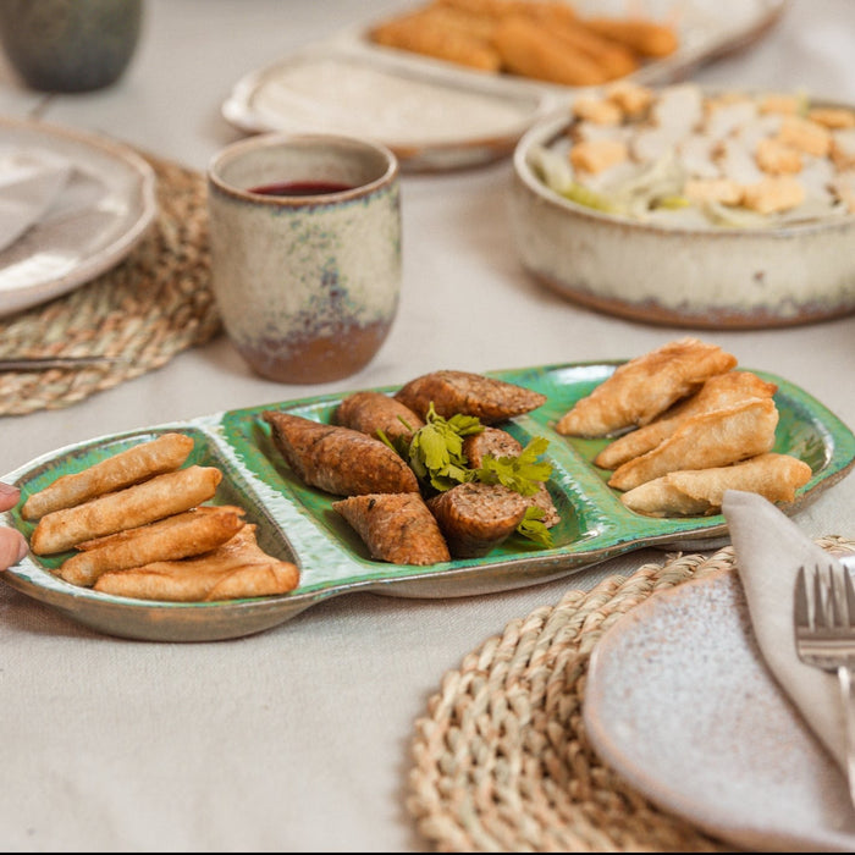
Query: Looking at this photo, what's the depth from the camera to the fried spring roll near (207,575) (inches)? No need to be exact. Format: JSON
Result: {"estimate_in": 26}
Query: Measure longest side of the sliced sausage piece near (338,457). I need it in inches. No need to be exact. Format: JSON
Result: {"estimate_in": 3}
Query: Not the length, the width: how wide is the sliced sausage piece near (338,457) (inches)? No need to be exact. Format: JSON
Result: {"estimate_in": 1}
